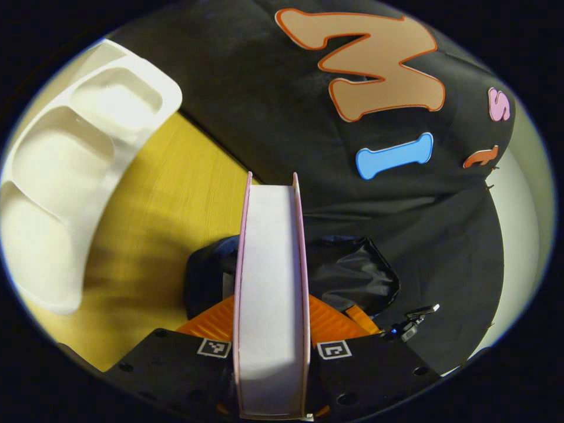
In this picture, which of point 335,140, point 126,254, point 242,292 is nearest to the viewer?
point 242,292

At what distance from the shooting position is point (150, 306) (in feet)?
0.676

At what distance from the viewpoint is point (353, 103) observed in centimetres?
30.8

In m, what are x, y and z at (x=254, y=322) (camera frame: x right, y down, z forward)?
(-0.013, 0.062, 0.077)

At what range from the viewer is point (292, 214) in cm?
12.2

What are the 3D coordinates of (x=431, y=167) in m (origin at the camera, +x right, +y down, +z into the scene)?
(0.558, -0.190, 0.518)

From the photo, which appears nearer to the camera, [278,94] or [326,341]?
[326,341]

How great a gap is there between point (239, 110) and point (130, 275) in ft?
1.261

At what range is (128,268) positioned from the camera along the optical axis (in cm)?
20.1

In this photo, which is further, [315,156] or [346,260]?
[315,156]

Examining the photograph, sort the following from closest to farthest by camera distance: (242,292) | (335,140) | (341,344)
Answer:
(341,344) < (242,292) < (335,140)

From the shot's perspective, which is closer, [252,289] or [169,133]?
[252,289]

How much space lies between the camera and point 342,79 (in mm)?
259

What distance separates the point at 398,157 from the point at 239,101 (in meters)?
0.471

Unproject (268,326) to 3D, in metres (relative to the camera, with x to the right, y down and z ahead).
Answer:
(-0.006, 0.064, 0.076)

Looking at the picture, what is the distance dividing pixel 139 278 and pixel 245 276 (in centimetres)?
24.4

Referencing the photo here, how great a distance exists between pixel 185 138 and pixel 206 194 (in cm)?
16.0

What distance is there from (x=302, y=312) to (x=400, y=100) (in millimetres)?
476

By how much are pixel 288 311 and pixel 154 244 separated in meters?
0.277

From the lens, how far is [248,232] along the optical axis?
0.362 ft

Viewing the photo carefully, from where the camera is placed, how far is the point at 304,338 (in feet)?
0.236

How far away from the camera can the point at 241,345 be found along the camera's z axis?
0.067m

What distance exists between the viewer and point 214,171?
43.8 cm
